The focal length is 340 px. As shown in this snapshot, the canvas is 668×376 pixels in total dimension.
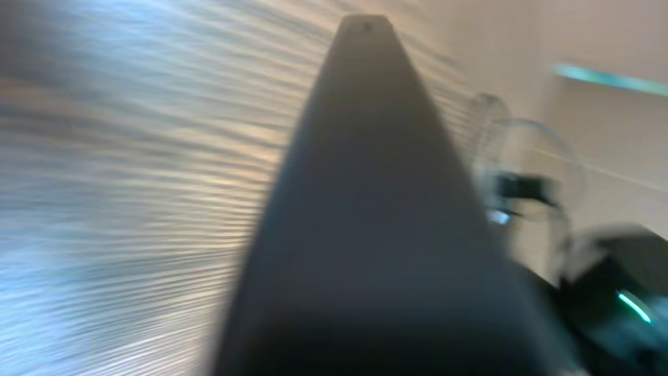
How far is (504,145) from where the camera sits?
2.256 ft

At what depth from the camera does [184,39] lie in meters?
0.133

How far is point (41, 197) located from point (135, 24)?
0.069 m

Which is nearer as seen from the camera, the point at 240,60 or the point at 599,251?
the point at 240,60

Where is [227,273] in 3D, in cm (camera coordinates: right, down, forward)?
(-6.6, 5.1, 20.6)

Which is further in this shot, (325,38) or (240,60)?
(325,38)

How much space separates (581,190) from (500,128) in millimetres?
494

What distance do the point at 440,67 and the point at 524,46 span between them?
0.290 meters

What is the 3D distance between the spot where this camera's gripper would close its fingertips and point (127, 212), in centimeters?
10.3

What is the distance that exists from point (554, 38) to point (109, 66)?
30.39 inches

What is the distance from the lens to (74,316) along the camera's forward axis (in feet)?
0.472

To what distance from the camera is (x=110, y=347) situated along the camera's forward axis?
0.163 m

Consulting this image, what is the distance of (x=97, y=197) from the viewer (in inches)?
5.21

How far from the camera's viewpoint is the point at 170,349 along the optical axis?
0.195 m

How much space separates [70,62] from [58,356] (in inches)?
4.89

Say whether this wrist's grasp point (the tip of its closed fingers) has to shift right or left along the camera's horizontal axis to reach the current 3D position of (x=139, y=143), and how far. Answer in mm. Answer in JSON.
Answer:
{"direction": "left", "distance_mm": 78}

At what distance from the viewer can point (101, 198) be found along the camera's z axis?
133 millimetres

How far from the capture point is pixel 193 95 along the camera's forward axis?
5.73 inches

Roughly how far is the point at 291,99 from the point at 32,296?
0.143 m

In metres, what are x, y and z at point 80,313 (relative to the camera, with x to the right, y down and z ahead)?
(-0.110, 0.054, 0.145)

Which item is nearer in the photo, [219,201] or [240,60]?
[240,60]

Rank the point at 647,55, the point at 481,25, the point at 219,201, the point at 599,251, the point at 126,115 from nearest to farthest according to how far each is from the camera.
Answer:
1. the point at 126,115
2. the point at 219,201
3. the point at 599,251
4. the point at 481,25
5. the point at 647,55

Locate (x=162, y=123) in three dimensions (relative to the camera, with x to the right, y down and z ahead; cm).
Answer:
(-7.2, -2.7, 14.0)

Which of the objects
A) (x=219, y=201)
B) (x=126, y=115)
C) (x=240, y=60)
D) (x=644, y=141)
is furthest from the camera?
(x=644, y=141)

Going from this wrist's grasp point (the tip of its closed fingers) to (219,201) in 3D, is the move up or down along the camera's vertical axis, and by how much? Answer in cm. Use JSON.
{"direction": "up", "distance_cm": 2.7}

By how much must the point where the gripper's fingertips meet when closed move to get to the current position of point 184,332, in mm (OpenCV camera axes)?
(-87, 51, 103)

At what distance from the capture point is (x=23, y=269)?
0.123 metres
